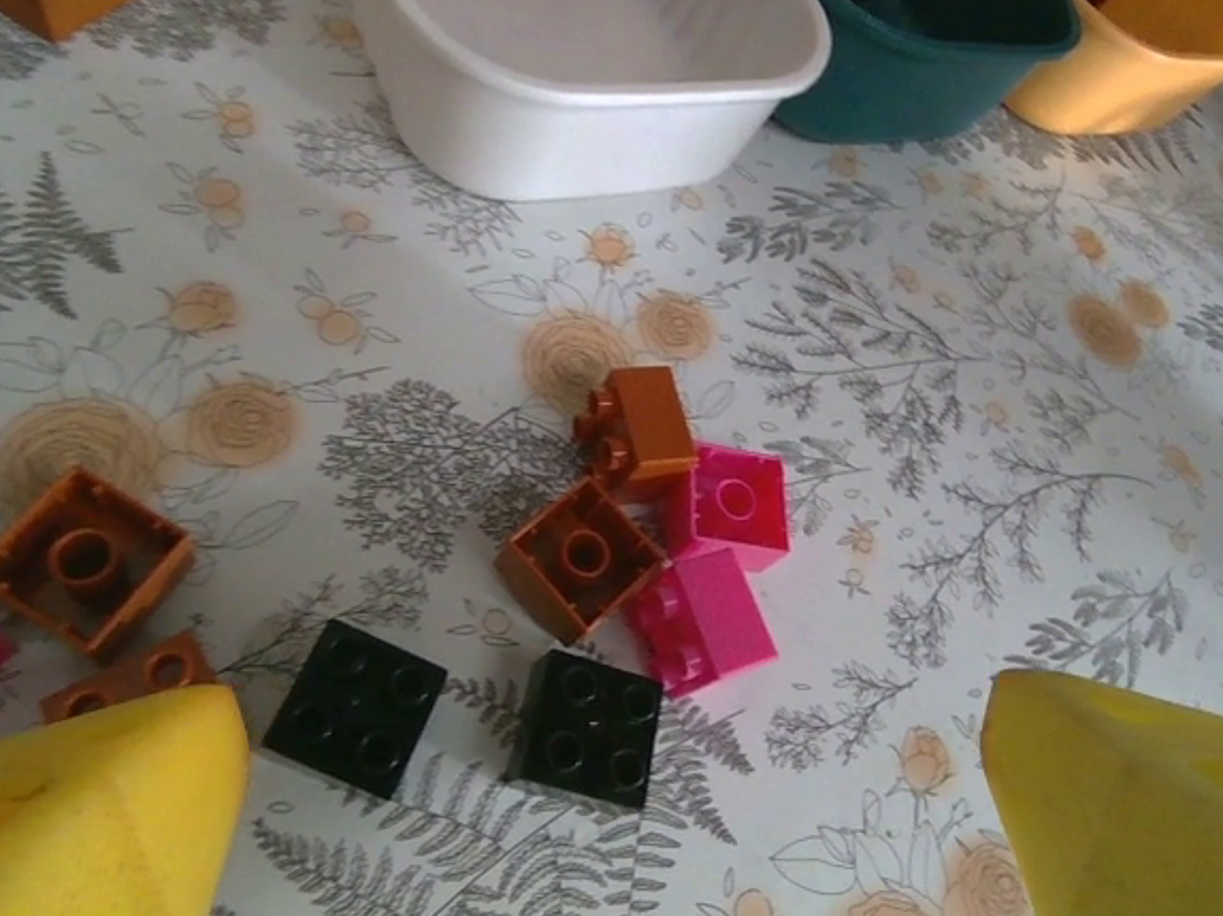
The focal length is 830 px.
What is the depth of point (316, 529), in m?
0.224
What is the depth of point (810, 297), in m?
0.328
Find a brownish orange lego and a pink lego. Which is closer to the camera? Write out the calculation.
Brownish orange lego: pixel (90, 559), depth: about 19.0 cm
Pink lego: pixel (697, 623), depth: about 21.1 cm
Depths: 19.0 < 21.1
Answer: brownish orange lego
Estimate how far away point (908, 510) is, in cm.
29.2
